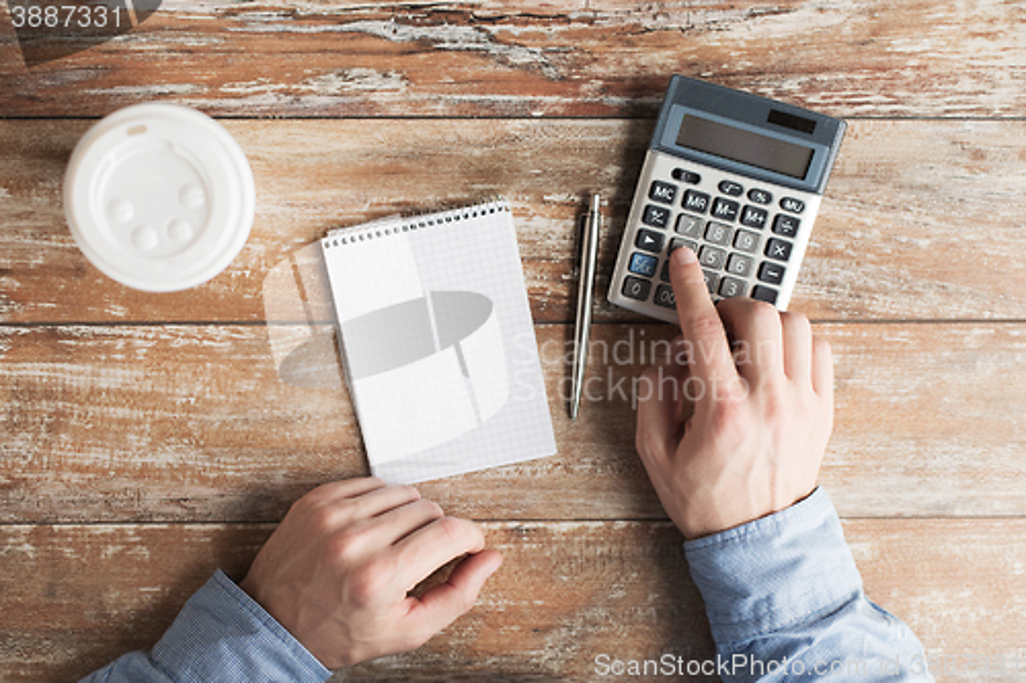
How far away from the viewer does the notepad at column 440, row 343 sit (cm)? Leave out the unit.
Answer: 47.6
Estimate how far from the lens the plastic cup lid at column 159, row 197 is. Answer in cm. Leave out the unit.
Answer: 40.8
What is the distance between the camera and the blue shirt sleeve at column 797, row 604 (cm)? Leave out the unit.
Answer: 44.5
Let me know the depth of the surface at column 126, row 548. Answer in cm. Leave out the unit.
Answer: 48.2
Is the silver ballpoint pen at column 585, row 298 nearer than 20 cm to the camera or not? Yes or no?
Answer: no
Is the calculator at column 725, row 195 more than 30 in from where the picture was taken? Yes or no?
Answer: no
